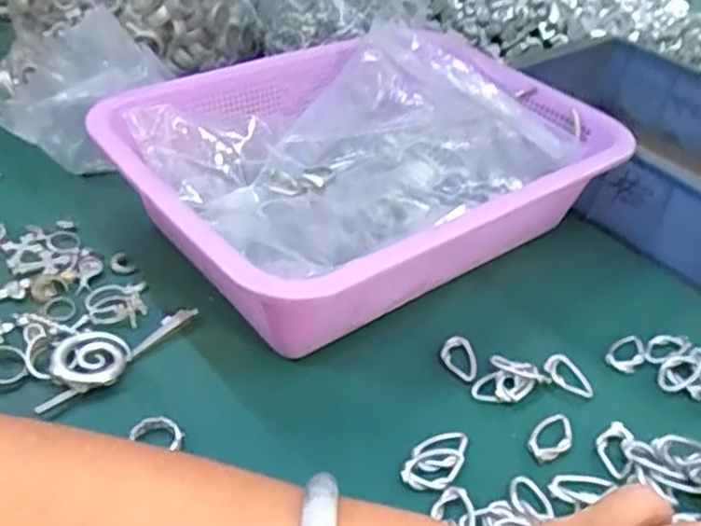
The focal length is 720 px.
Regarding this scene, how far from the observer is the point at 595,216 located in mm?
522

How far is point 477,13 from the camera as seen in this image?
774 mm

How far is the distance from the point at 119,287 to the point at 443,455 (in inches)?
8.18

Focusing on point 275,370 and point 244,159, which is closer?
point 275,370

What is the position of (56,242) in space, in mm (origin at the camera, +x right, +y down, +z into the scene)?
(-186, -13, 455)

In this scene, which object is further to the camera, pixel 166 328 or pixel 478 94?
pixel 478 94

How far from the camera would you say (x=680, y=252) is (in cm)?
48.1

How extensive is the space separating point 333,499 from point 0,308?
274mm

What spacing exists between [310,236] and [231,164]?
3.27 inches

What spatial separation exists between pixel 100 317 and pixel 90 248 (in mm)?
69

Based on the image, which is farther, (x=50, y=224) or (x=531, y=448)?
(x=50, y=224)

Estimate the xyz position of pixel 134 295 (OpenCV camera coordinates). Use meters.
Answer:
(-0.125, 0.019, 0.415)

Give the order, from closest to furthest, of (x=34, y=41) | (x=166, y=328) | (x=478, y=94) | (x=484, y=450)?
(x=484, y=450), (x=166, y=328), (x=478, y=94), (x=34, y=41)

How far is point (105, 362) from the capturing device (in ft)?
1.236

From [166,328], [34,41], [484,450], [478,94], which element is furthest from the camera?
[34,41]

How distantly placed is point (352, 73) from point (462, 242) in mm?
194

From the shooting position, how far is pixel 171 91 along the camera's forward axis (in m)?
0.463

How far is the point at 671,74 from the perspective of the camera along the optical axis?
0.605 metres

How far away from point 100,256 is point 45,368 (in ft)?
0.318

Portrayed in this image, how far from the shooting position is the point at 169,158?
44.7cm

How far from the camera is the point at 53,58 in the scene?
21.55 inches

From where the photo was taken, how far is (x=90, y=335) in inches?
15.42

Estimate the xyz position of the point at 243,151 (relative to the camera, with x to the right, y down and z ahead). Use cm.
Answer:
(-7.1, -7.4, 47.7)
